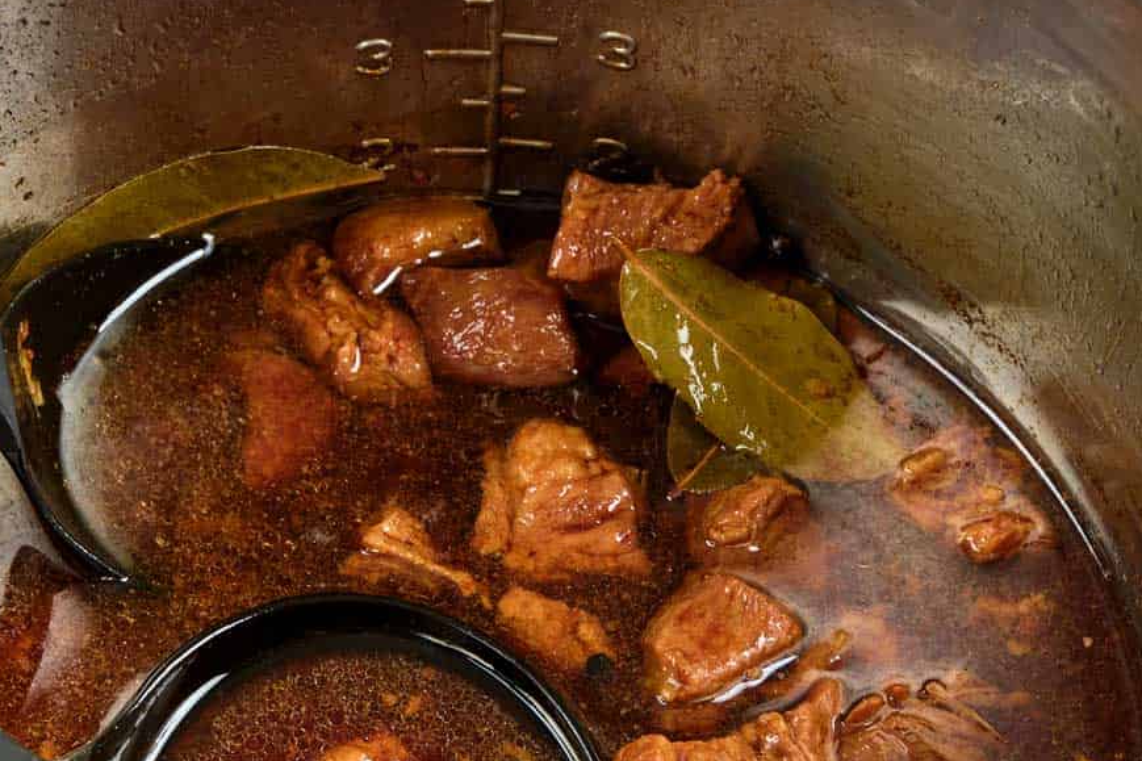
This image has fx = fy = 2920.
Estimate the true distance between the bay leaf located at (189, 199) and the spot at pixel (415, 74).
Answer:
About 4.5 centimetres.
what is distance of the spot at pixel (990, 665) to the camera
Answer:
About 46.7 centimetres.
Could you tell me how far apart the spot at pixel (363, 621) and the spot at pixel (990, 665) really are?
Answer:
About 10.0 centimetres.
